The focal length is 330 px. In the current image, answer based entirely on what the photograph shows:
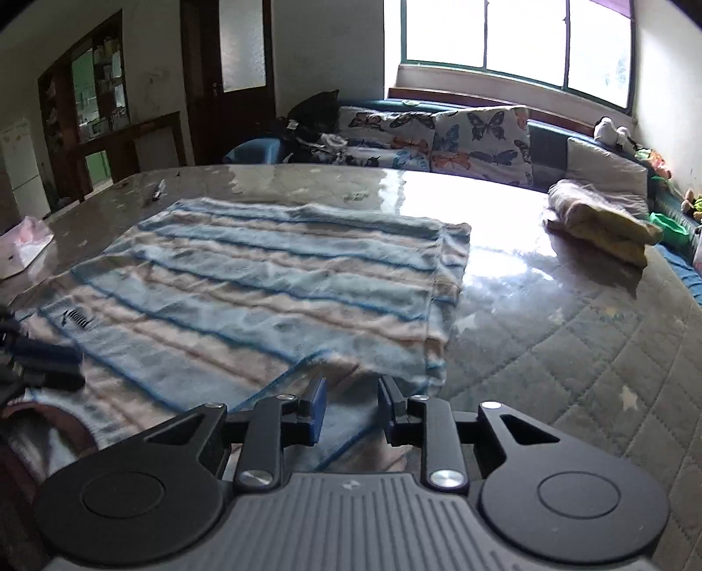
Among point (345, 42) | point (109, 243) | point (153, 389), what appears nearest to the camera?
point (153, 389)

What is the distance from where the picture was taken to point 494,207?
0.41 meters

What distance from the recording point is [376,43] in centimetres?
153.8

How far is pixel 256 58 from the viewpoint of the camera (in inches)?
82.25

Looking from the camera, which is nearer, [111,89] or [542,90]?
[542,90]

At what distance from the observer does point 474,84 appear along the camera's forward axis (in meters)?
1.93

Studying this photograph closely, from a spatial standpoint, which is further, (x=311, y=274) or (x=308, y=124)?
(x=308, y=124)

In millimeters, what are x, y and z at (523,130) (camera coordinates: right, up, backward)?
(952, 955, -1429)

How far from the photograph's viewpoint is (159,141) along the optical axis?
2.29m

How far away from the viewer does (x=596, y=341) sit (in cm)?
20.8

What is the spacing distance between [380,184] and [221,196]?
0.811 ft

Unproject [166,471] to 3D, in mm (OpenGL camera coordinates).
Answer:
(-37, -34, -52)

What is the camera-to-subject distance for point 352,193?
0.45 meters

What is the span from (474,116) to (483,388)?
1.79 meters

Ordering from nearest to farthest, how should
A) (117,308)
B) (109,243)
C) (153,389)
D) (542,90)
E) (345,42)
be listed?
(153,389) < (117,308) < (109,243) < (345,42) < (542,90)

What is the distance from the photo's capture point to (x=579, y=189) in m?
0.40

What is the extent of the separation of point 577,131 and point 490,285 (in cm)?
228.7

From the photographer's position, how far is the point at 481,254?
309 mm

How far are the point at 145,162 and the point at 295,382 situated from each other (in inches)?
130.07

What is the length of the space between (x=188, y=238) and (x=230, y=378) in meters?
0.24

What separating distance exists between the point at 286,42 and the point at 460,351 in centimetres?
233.3

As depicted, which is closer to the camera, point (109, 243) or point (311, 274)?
point (311, 274)

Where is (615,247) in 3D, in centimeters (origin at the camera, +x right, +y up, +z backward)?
(33.7, 7.2, -30.9)
